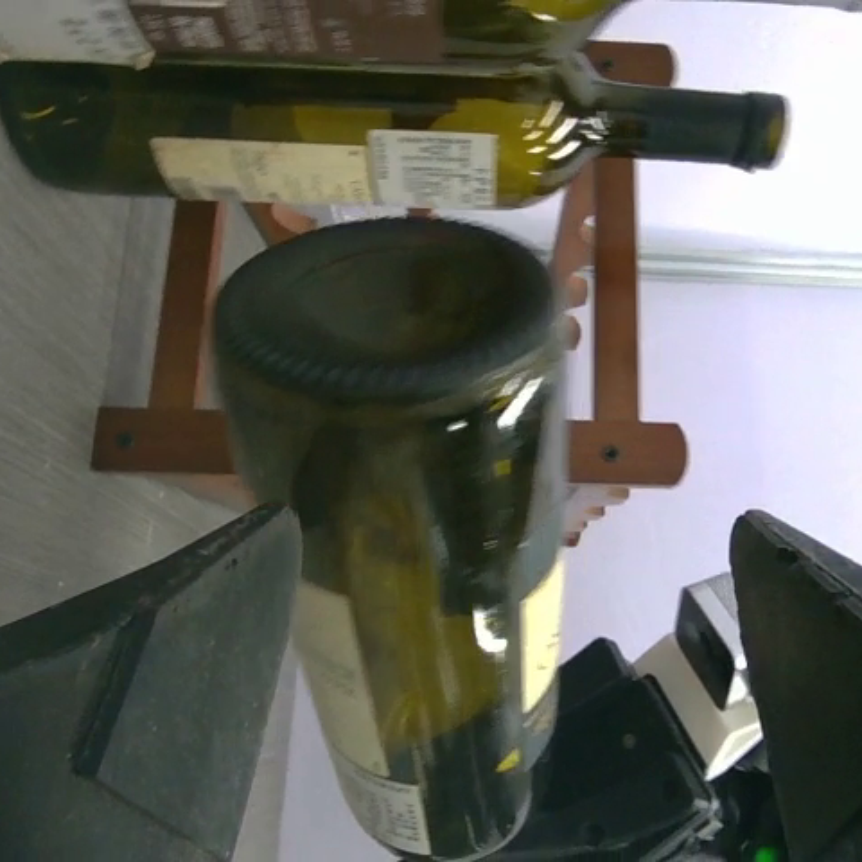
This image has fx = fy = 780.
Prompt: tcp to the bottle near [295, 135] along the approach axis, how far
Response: 7.1 in

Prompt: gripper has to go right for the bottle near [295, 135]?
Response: No

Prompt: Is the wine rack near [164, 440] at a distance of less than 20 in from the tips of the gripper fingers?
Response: Yes

